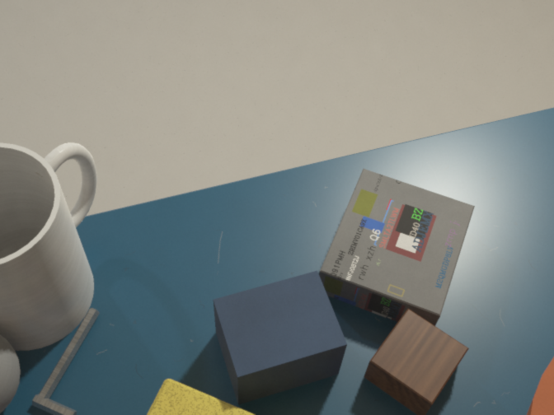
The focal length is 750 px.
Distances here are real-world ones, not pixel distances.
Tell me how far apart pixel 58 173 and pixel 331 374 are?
94.9cm

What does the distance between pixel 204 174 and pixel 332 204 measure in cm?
79.4

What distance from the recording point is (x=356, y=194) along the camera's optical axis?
50.6 cm

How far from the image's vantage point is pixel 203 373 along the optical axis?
1.526ft

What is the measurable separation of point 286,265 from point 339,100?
94.4 centimetres

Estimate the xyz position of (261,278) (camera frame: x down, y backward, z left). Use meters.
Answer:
(0.048, -0.502, 0.010)

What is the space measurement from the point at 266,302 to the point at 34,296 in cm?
13.2

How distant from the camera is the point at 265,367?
419 millimetres

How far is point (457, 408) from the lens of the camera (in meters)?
0.459

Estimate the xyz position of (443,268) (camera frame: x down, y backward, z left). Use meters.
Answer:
(0.038, -0.478, -0.105)

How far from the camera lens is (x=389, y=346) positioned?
1.475 ft

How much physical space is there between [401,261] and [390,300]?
0.090 ft

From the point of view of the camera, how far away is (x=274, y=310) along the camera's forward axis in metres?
0.438

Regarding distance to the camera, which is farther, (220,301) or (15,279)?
(220,301)

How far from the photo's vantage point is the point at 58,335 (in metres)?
0.469

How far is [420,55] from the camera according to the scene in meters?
1.485

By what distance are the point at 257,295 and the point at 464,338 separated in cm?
14.2

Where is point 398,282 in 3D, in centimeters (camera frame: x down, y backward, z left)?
(4.7, -47.1, -7.6)

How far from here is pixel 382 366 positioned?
0.443 meters
